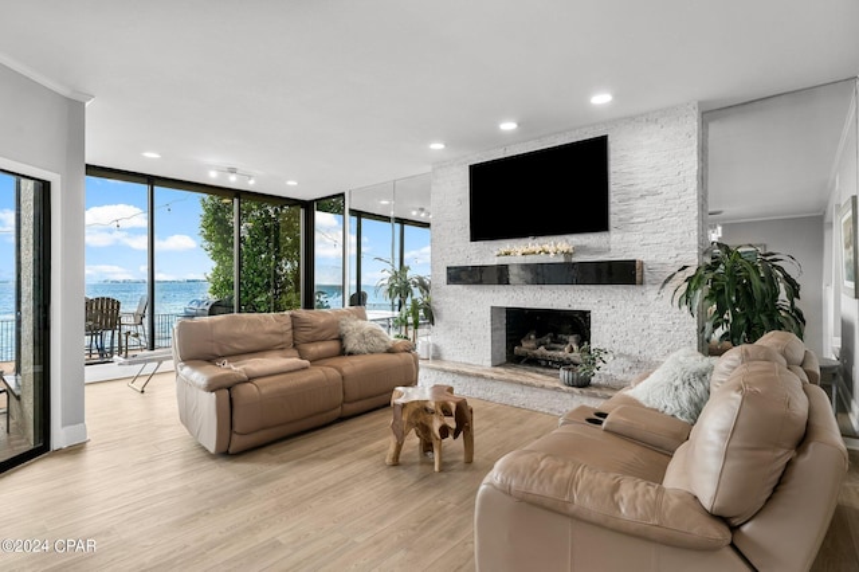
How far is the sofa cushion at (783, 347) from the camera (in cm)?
206.2
